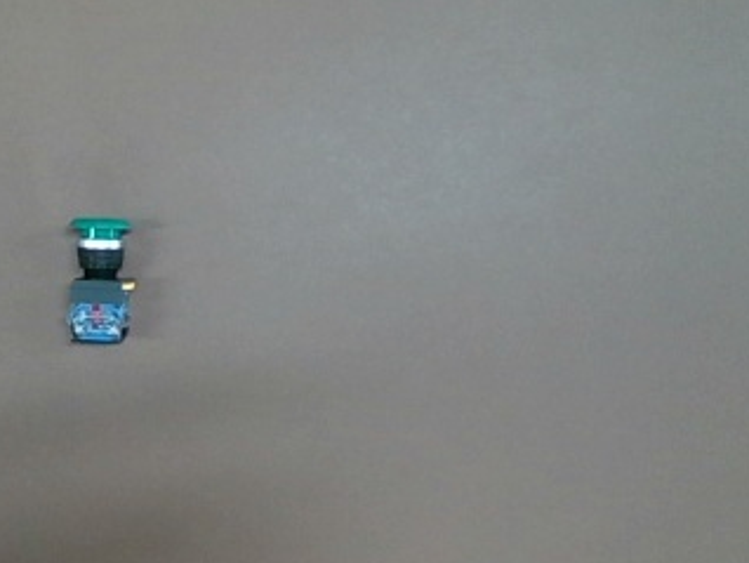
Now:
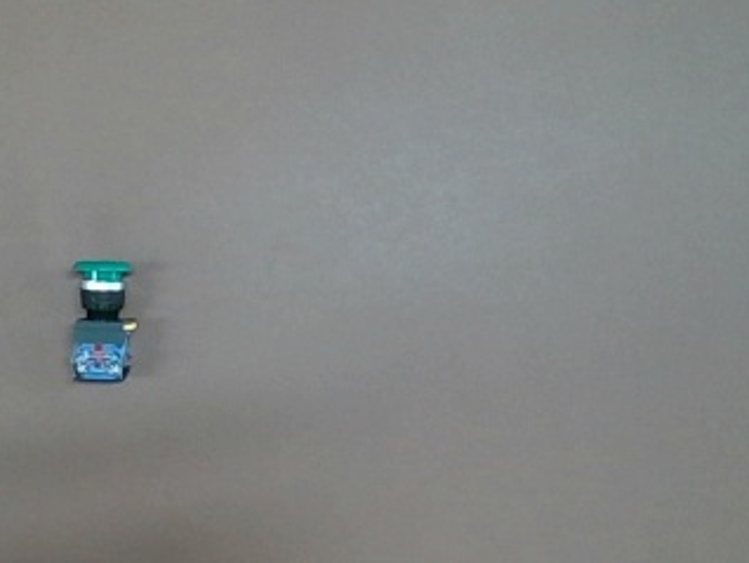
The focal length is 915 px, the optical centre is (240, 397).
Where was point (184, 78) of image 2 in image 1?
[185, 28]
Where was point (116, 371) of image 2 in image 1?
[114, 332]
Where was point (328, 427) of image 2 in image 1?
[331, 391]
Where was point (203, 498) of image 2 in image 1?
[203, 462]
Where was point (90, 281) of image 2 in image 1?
[88, 239]
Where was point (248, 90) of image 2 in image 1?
[251, 41]
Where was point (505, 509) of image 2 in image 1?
[511, 476]
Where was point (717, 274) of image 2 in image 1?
[733, 235]
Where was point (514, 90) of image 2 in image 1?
[528, 42]
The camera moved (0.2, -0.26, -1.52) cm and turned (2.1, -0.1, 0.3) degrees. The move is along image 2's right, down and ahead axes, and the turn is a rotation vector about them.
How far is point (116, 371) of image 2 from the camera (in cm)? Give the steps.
In image 1: (114, 332)
Lens distortion: small
Corrected for the turn = (114, 332) rotated by (-2.1, 0.1, -0.3) degrees = (116, 366)
Shift in y = 366 - 371 = -5 px, too small to triangulate
Estimated depth ≈ 59.9 cm
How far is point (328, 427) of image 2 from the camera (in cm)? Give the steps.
In image 1: (331, 391)
Lens distortion: small
Corrected for the turn = (331, 391) rotated by (-2.1, 0.1, -0.3) degrees = (333, 424)
Shift in x = 333 - 328 = 5 px, too small to triangulate
Estimated depth ≈ 62.5 cm
